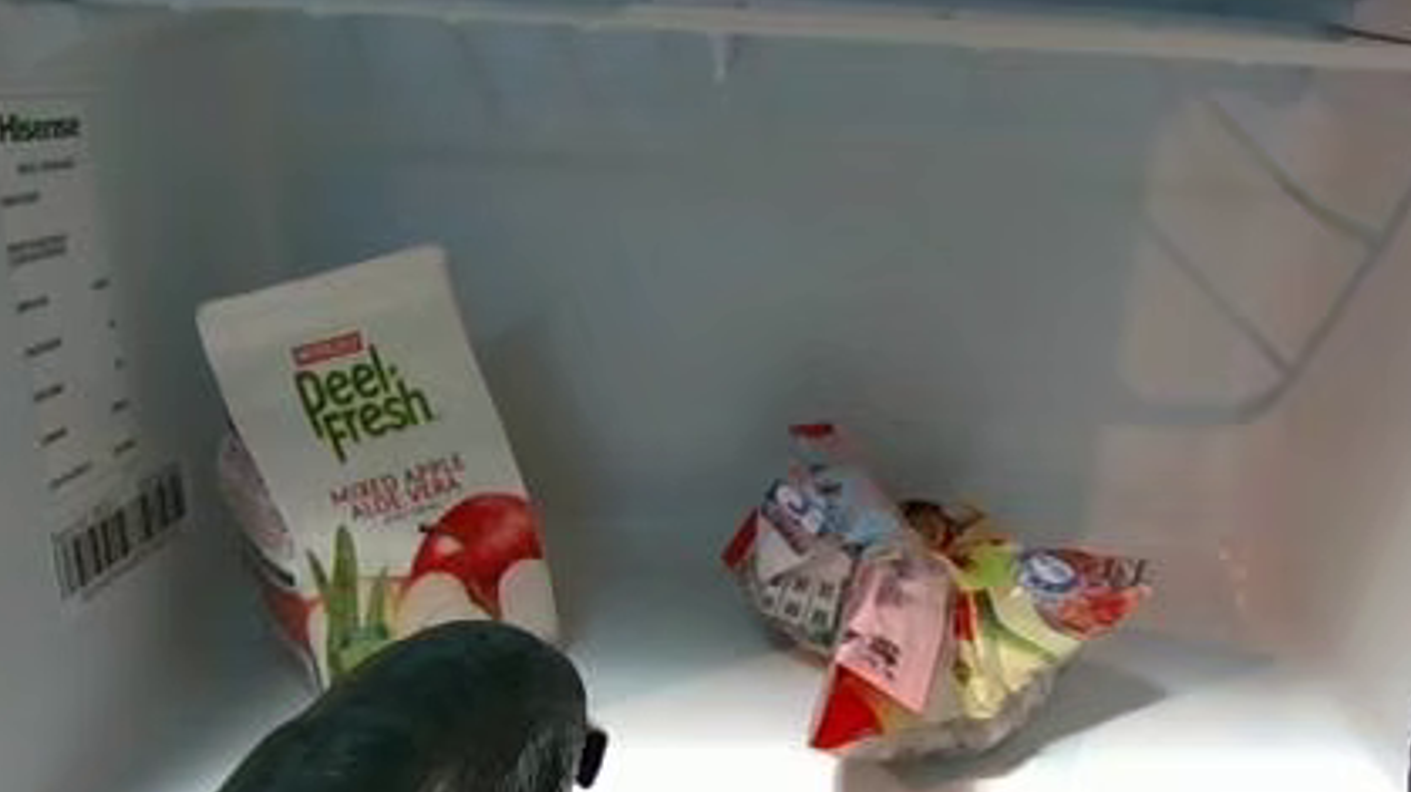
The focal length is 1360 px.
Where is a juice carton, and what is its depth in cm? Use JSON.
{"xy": [372, 470], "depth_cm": 36.3}
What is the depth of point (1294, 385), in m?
0.444
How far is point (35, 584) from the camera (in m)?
0.310
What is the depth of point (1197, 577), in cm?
46.5
